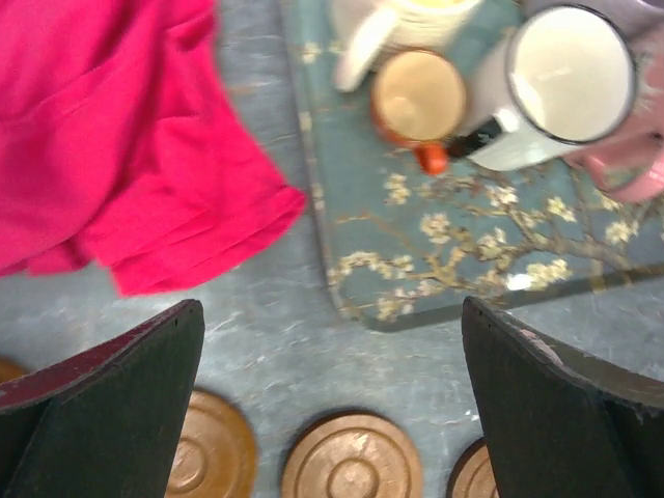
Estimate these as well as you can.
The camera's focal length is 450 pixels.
- Report the 3D vector pointing from the gripper's fingertips to the small orange cup. Axes: x right, y down, z forward. Units: metres.
= 0.060, -0.131, 0.162
